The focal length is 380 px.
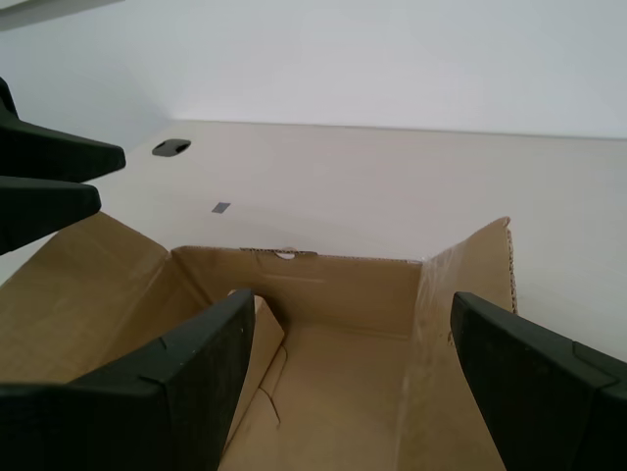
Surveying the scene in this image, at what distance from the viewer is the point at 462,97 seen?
1.677 feet

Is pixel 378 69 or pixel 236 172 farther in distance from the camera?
pixel 236 172

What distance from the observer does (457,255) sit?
0.695 ft

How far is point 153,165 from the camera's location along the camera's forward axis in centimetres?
74.0

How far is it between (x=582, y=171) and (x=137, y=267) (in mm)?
471

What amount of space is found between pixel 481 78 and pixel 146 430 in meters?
0.535

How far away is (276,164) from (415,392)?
0.487 meters

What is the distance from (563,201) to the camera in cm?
40.6

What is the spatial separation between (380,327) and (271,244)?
0.644 ft

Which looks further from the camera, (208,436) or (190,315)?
(190,315)

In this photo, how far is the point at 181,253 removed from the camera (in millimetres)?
345

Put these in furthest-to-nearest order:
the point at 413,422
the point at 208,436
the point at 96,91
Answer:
the point at 96,91 → the point at 413,422 → the point at 208,436

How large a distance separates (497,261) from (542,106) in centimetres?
39.2

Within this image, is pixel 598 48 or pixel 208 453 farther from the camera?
pixel 598 48

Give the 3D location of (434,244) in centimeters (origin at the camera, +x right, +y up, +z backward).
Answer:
(11.9, -0.7, -41.0)

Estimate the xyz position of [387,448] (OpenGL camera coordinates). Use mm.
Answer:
(46, -150, -273)

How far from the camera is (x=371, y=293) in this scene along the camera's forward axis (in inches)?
11.83

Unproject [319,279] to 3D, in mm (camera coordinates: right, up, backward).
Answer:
(-2, -33, -307)

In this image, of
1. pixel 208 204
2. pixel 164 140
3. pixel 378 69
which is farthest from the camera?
pixel 164 140

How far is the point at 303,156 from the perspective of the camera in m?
0.613

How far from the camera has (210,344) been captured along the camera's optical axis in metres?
0.073

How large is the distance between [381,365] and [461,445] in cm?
18.3

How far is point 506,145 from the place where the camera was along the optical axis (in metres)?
0.498
